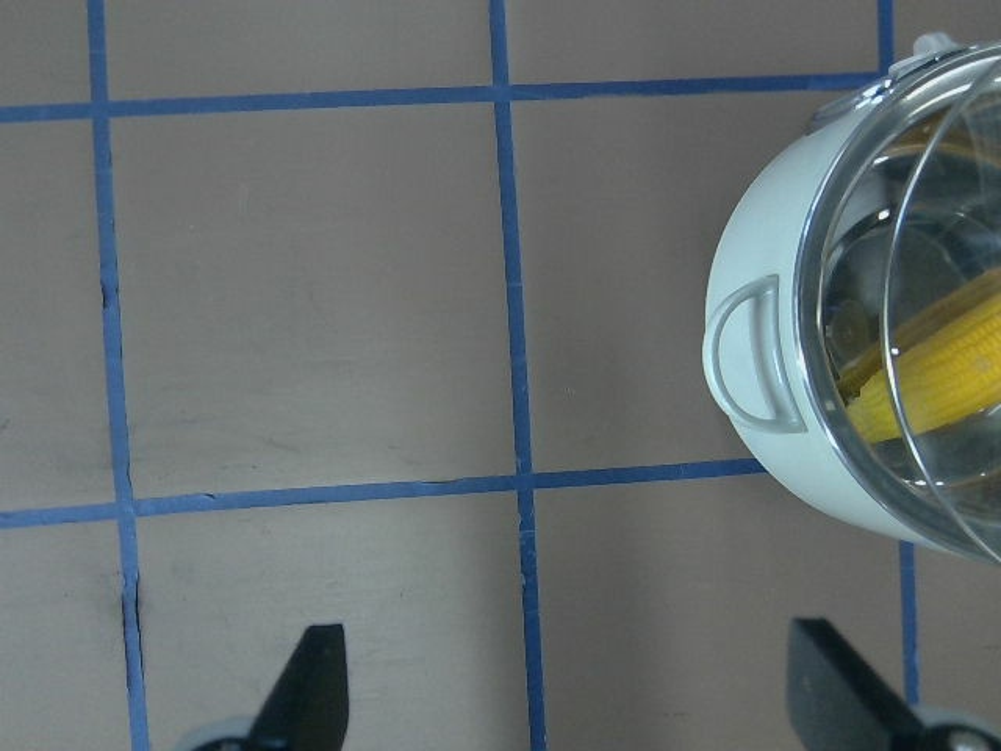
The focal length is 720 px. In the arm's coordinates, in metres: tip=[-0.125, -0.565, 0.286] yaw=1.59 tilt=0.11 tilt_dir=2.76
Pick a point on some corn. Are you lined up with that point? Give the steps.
Corn: pixel (950, 371)
Spot straight below the gripper: (505, 471)
Error right in the image ≈ 0.222 m
Error up in the image ≈ 0.059 m
Image right, in the arm's axes = (cos(yaw), sin(yaw)) = (cos(1.59), sin(1.59)) = (-0.019, 1.000)
Image up, in the arm's axes = (-sin(yaw), cos(yaw)) = (-1.000, -0.019)
Move = error right × image right + error up × image up = 0.222 × (-0.019, 1.000) + 0.059 × (-1.000, -0.019) = (-0.063, 0.221) m
Target = tip + move = (-0.125, -0.565) + (-0.063, 0.221) = (-0.188, -0.344) m
Distance to move = √((-0.063)² + 0.221²) = 0.230 m
Lined up (within 0.02 m)? 0.230 ≥ 0.02, so no
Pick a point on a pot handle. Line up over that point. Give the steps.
Pot handle: pixel (762, 290)
Spot straight below the gripper: (505, 471)
Error right in the image ≈ 0.113 m
Error up in the image ≈ 0.097 m
Image right, in the arm's axes = (cos(yaw), sin(yaw)) = (cos(1.59), sin(1.59)) = (-0.019, 1.000)
Image up, in the arm's axes = (-sin(yaw), cos(yaw)) = (-1.000, -0.019)
Move = error right × image right + error up × image up = 0.113 × (-0.019, 1.000) + 0.097 × (-1.000, -0.019) = (-0.099, 0.111) m
Target = tip + move = (-0.125, -0.565) + (-0.099, 0.111) = (-0.224, -0.454) m
Distance to move = √((-0.099)² + 0.111²) = 0.149 m
Lined up before moving (within 0.02 m)? 0.149 ≥ 0.02, so no
